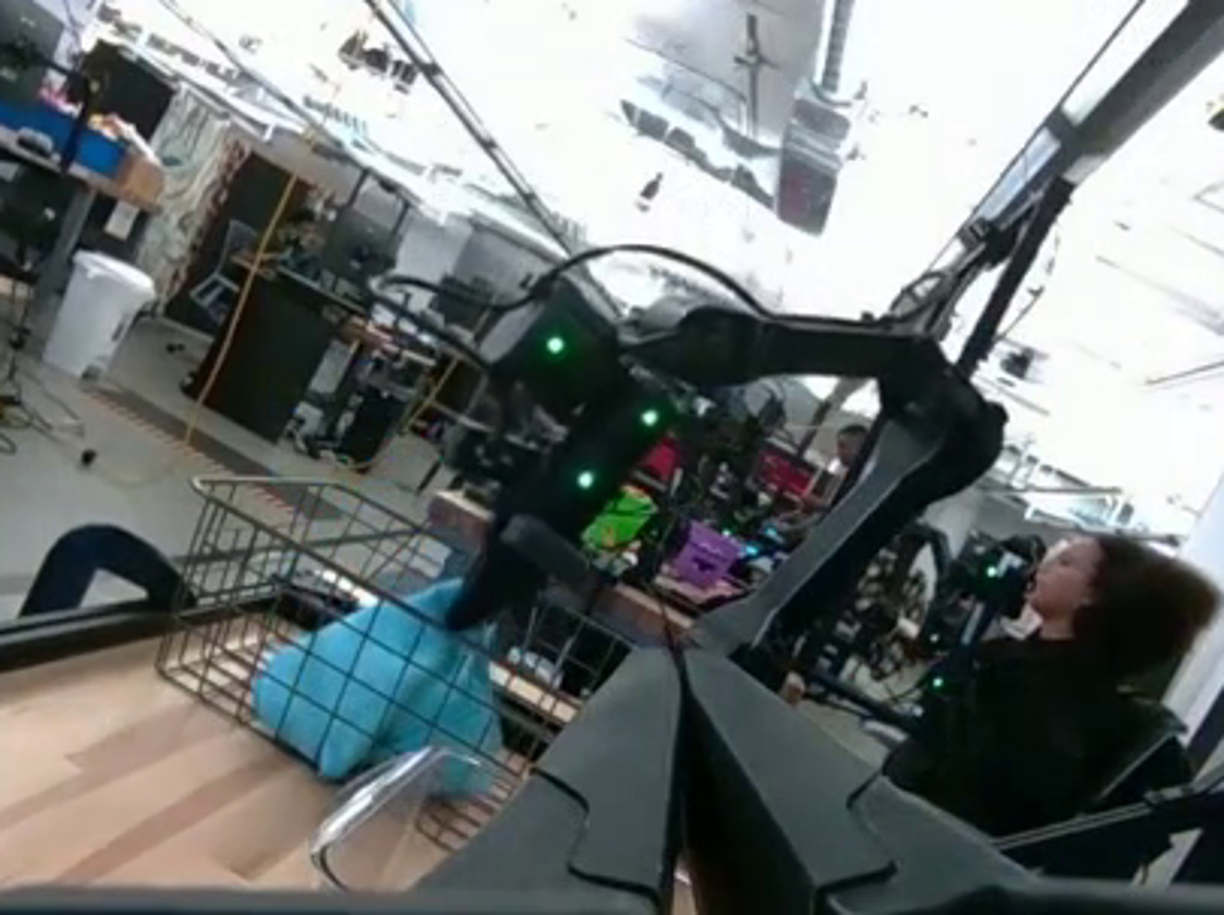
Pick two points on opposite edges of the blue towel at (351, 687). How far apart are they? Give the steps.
Physical size: about 14.2 cm
Edges: (254, 703), (487, 667)
Size in the image = sqrt((487 - 254)^2 + (703 - 667)^2) = 236 px
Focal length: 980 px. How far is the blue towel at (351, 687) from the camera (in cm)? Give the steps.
Distance = focal length * physical size / size in the image = 980 * 14.2 / 236 = 59.0 cm
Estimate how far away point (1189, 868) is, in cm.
69.8
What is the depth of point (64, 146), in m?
4.334
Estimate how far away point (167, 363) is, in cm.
592.9
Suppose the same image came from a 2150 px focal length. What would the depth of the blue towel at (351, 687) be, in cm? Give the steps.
Distance = focal length * physical size / size in the image = 2150 * 14.2 / 236 = 129.4 cm
